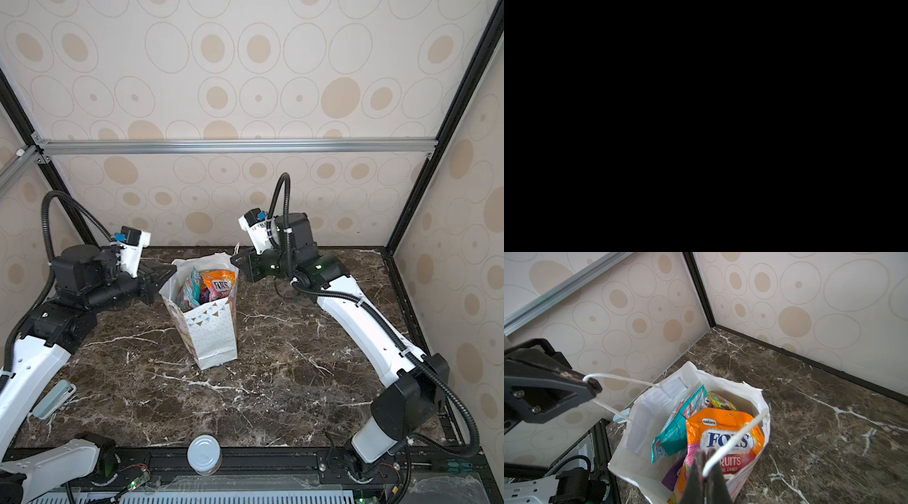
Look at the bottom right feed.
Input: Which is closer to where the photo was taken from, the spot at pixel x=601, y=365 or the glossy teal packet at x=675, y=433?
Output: I'd say the glossy teal packet at x=675, y=433.
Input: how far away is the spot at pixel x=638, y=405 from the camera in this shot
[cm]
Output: Depth: 25.3 cm.
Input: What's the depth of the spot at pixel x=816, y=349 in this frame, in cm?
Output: Its depth is about 45.8 cm.
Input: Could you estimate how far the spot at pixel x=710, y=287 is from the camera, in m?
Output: The camera is 0.645 m from the spot at pixel x=710, y=287.
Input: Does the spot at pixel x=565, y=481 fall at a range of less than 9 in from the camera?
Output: no
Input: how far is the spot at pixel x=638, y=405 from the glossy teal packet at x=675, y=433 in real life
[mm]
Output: Best guess: 86 mm.
